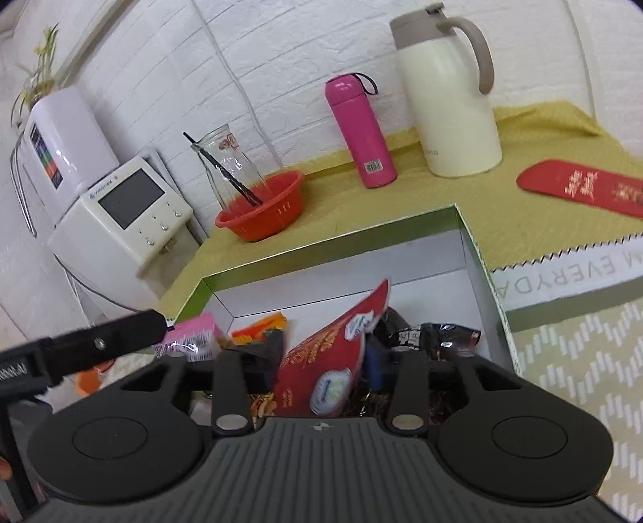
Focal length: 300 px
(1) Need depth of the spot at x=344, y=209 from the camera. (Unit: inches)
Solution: I'd say 19.0 in.
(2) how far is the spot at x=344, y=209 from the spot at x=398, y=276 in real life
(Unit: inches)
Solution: I get 9.1 in.
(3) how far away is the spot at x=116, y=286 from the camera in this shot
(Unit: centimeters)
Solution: That's 64.4 cm.
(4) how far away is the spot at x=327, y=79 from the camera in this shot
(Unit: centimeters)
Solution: It's about 47.4 cm away.
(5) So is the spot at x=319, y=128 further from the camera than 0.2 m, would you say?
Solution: yes
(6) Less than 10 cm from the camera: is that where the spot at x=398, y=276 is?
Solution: no
